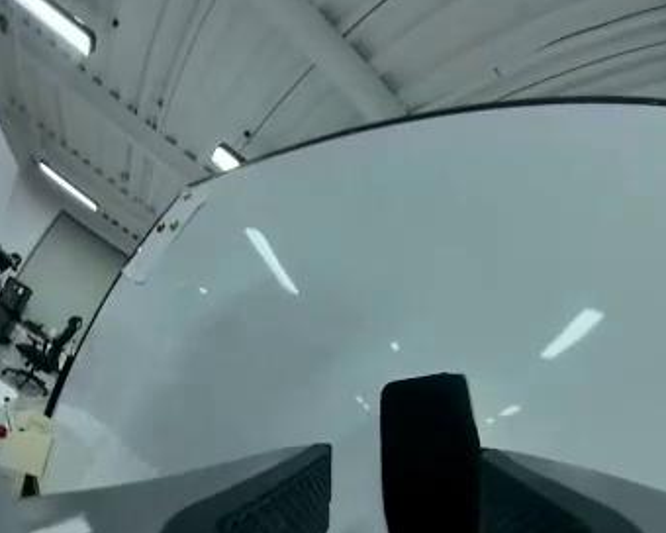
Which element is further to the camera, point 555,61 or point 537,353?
point 555,61

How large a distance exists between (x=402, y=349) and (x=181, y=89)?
2.649 metres

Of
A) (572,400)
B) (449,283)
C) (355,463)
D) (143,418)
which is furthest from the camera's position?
(143,418)

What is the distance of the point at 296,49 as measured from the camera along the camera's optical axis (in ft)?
5.024

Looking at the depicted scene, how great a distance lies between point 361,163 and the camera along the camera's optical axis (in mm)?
388

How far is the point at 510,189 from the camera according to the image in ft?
0.777

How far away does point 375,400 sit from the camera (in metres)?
0.188

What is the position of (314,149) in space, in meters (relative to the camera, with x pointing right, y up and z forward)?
(-0.035, 0.194, 0.496)

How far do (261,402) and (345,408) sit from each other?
0.085m

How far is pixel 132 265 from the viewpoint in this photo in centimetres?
68.6

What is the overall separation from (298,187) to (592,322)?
0.393 metres

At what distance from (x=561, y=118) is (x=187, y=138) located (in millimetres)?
2921

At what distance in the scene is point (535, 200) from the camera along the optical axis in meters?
0.215

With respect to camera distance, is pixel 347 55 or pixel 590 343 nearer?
pixel 590 343

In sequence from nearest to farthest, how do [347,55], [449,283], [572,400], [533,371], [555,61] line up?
[572,400], [533,371], [449,283], [555,61], [347,55]

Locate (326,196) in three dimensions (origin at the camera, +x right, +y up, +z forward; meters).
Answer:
(-0.010, 0.088, 0.381)

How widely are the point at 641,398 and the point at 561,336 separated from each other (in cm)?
6.2

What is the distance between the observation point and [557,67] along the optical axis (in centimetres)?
97.8

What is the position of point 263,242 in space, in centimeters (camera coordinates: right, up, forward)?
(-9.0, 3.2, 39.5)

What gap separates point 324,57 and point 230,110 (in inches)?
39.19

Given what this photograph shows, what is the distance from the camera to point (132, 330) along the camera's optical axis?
479mm

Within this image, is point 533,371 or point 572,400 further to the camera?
point 533,371

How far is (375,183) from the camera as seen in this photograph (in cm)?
34.5
